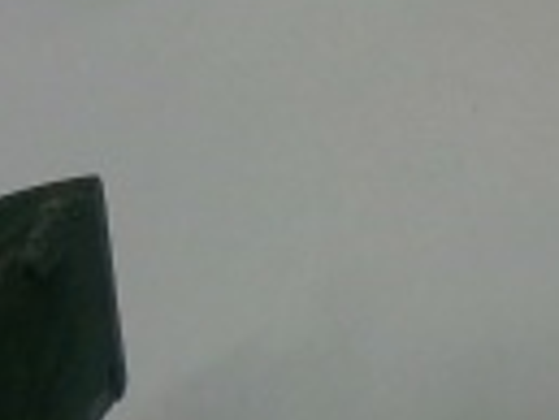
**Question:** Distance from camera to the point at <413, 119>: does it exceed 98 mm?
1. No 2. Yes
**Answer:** 2

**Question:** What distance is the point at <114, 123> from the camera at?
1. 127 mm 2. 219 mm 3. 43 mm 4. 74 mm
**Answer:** 2

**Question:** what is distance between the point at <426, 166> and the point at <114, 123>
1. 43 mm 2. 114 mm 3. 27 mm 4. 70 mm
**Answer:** 4

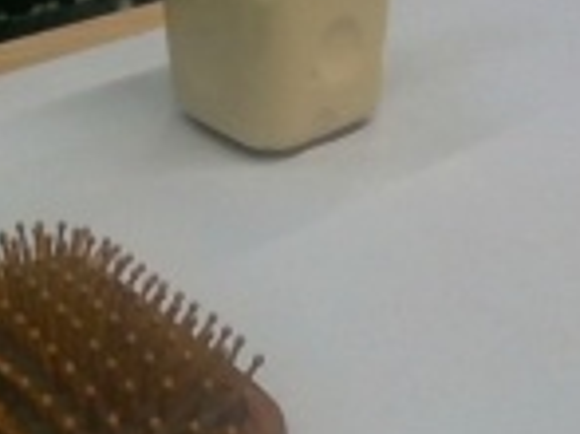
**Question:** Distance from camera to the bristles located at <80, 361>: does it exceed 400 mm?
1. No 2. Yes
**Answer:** 1

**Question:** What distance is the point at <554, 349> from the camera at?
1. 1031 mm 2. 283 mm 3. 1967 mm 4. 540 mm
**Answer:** 2

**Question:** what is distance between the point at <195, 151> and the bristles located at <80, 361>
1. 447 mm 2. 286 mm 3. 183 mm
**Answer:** 3

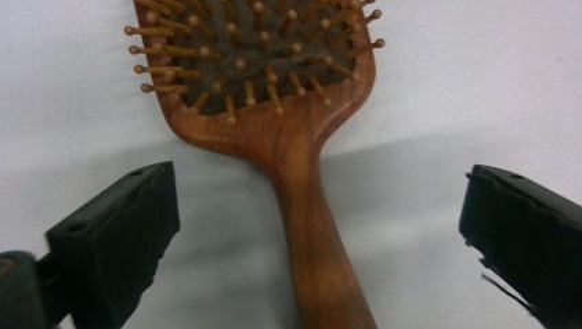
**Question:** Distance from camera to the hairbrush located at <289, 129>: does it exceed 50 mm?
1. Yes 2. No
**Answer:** 1

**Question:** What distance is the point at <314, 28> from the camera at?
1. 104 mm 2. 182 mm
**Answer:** 1

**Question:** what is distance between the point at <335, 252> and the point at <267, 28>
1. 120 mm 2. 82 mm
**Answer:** 2

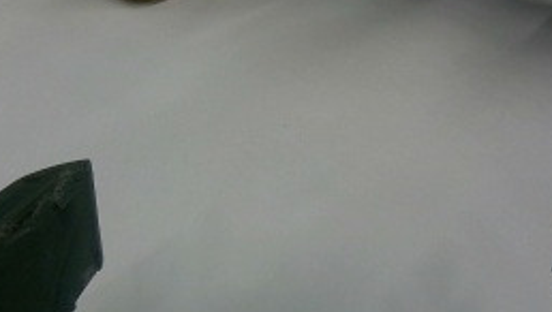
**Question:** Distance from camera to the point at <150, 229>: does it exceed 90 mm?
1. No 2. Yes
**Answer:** 2

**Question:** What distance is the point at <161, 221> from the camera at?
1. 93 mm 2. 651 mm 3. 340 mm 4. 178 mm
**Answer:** 4

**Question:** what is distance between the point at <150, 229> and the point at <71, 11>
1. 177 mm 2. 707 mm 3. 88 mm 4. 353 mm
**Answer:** 1

